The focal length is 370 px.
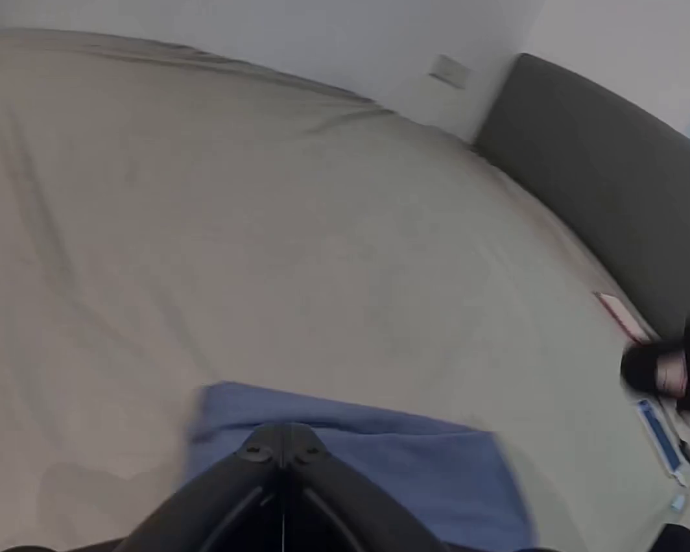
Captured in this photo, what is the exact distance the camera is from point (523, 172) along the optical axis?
4.281 ft

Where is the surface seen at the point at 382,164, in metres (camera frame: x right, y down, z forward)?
(0.085, -0.236, 0.762)

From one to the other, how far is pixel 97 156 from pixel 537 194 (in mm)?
1351

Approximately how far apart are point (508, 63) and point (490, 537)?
5.634ft

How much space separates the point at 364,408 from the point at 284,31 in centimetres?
125.9

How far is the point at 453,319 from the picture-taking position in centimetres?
43.8

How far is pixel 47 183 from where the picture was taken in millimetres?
302

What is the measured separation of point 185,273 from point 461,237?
0.489m

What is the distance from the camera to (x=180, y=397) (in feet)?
0.733

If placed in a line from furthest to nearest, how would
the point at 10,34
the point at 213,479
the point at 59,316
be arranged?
the point at 10,34
the point at 59,316
the point at 213,479

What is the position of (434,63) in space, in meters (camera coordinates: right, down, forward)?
(0.385, -0.841, 1.304)

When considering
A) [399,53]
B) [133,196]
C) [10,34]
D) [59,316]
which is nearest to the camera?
[59,316]

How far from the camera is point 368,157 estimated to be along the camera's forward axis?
2.501 feet

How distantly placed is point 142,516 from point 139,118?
22.13 inches

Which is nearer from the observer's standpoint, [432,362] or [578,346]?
[432,362]

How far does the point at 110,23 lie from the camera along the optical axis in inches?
33.69

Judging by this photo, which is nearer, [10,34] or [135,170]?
[135,170]

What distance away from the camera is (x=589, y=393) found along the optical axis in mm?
460

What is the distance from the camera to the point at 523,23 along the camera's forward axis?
124.8 cm

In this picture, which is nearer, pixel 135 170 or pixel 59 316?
pixel 59 316

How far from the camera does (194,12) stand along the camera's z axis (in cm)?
93.8

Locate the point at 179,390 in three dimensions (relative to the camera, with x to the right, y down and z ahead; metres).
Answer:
(-0.111, 0.080, 0.227)

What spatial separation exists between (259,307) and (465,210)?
0.591 metres
